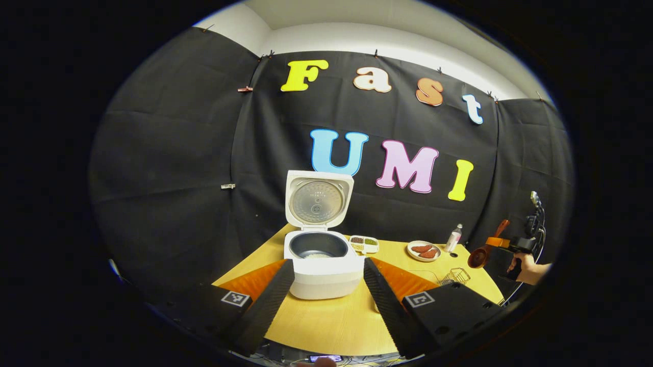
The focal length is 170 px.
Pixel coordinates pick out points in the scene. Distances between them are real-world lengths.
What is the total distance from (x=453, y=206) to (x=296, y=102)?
126.0 cm

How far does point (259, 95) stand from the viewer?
87.9cm

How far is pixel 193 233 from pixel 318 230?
708mm

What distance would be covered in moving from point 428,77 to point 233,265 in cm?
203.2

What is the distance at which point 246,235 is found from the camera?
3.288 feet

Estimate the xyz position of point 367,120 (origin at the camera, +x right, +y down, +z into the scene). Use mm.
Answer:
(230, -426, 849)

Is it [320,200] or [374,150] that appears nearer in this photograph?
[320,200]

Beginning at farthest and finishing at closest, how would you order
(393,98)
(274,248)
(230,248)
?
(230,248), (393,98), (274,248)

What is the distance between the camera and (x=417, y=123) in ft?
2.579

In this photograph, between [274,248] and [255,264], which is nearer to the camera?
[255,264]

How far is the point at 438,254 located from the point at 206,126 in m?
1.488

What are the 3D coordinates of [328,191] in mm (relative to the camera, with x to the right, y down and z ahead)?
(3, 25, 586)

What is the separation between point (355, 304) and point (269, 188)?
34.34 inches

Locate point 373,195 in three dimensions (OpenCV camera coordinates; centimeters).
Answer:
(26.4, 6.6, 90.5)

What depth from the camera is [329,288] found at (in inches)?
14.19

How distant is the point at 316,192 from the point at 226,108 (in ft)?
2.747

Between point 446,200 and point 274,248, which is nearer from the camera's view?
point 274,248

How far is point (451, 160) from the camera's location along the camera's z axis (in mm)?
777

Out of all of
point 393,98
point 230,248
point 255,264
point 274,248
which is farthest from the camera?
point 230,248

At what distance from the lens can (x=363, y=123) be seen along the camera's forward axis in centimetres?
85.5

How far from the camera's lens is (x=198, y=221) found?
68.0cm

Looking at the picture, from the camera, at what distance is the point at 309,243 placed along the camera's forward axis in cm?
60.3

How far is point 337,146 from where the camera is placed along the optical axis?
90.3cm
